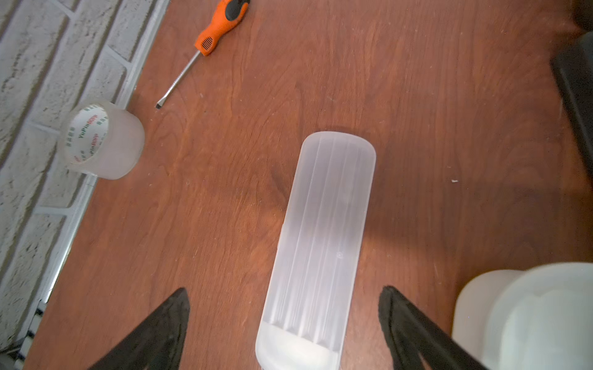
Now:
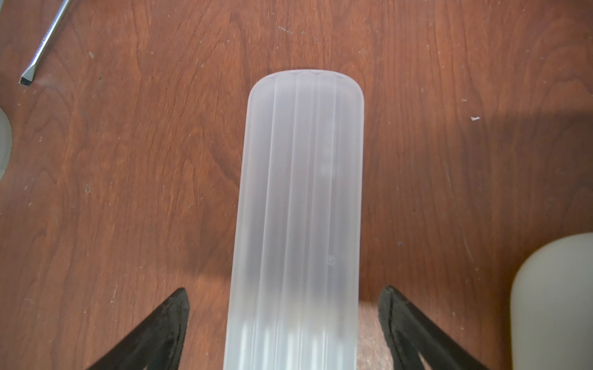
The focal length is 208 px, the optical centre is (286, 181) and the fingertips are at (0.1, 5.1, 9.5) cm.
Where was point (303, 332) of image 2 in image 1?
[315, 298]
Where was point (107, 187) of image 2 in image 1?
[200, 183]
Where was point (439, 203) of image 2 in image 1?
[420, 234]
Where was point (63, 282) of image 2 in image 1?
[164, 239]
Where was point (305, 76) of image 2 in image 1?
[340, 136]
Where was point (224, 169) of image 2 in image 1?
[278, 184]
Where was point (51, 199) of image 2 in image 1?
[163, 184]
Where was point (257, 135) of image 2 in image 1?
[303, 170]
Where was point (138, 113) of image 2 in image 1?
[226, 138]
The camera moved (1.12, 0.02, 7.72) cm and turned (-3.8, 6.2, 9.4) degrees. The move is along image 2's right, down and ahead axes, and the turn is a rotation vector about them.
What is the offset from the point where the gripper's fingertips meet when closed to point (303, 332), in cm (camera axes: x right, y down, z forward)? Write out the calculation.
In image 1: (315, 298)
Lens distortion: small
Without the rotation = (315, 298) rotated by (3.8, -6.2, -9.4) degrees = (309, 275)
Shift in y = 275 - 332 = -57 px
Pixels from centre = 275 - 181 = 94 px
Depth = (focal length × move down - pixels from centre × move ahead) / shift = (208 × 0.02 - 94 × 7.72) / (-57) = (4.16 - 725.68) / (-57) = -721.52 / (-57) = 12.7 cm
Right of the camera ≈ 1.1 cm
Down from the camera ≈ 8.6 cm
Offset = (right, down, depth) - fingertips = (1.1, 8.6, 12.7) - (0.1, 5.1, 9.5) = (1.0, 3.5, 3.2) cm
Would closing now pinch that exact spot? no
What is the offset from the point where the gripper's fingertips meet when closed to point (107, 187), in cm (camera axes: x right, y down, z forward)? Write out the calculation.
In image 1: (200, 183)
Lens distortion: small
Without the rotation = (200, 183) rotated by (3.8, -6.2, -9.4) degrees = (173, 186)
Shift in x = 173 - 107 = 66 px
Pixels from centre = 173 - 286 = -113 px
Depth = (focal length × move right - pixels from centre × move ahead) / shift = (208 × 1.12 - (-113) × 7.72) / 66 = (232.96 - (-872.36)) / 66 = 1105.32 / 66 = 16.7 cm
Right of the camera = (x - centre x) × depth / focal length = (107 - 286) × 16.7 / 208 = -14.4 cm
Down from the camera = (y - centre y) × depth / focal length = (187 - 181) × 16.7 / 208 = 0.5 cm
Offset = (right, down, depth) - fingertips = (-14.4, 0.5, 16.7) - (0.1, 5.1, 9.5) = (-14.5, -4.6, 7.2) cm
Would closing now pinch that exact spot? no
